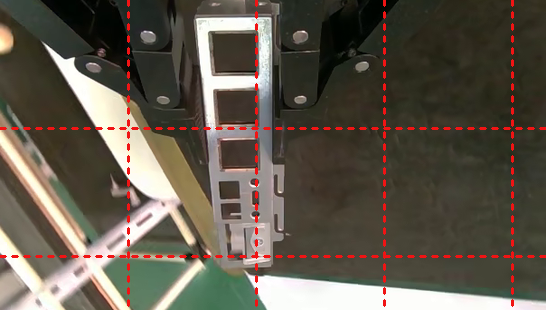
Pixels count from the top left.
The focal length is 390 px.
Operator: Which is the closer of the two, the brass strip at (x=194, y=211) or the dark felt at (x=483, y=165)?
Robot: dark felt
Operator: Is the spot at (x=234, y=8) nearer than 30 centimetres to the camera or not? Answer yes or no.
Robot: Yes
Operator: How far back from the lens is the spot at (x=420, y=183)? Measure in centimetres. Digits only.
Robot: 27.4
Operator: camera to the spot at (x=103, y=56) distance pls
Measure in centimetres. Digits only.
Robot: 10.4
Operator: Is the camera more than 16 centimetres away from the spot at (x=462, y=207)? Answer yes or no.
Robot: Yes
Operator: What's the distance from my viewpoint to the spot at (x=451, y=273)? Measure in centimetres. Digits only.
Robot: 30.2
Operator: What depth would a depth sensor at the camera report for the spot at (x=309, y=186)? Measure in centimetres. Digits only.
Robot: 32.7
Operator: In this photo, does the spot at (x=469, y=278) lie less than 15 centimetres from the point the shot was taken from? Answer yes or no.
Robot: No
